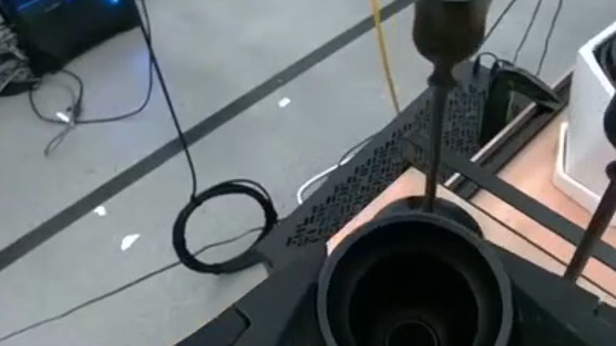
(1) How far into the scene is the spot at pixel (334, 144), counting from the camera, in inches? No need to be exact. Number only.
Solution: 66
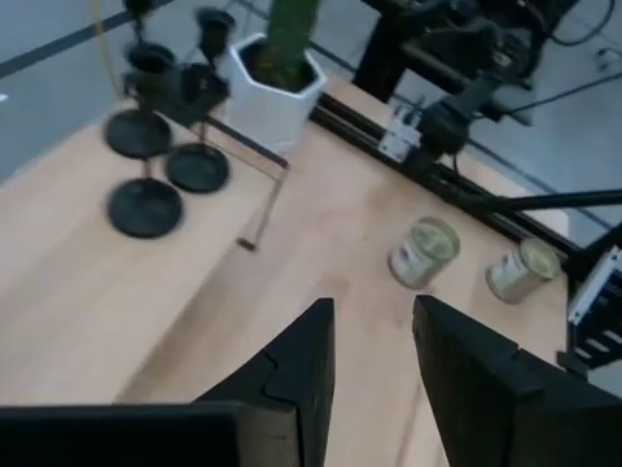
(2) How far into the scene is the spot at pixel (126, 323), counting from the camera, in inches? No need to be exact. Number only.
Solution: 13
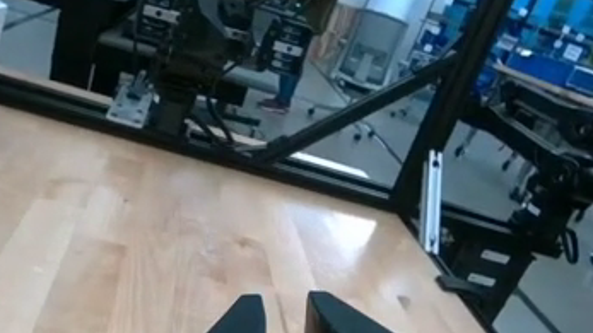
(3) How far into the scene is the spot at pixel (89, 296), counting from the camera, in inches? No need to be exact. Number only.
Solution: 16
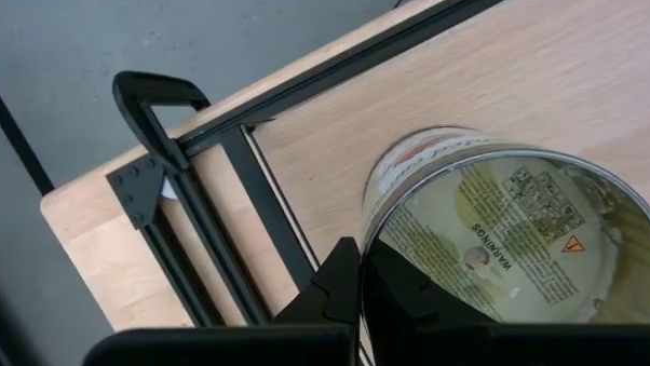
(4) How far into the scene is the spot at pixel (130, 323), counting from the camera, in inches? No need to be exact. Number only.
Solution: 15
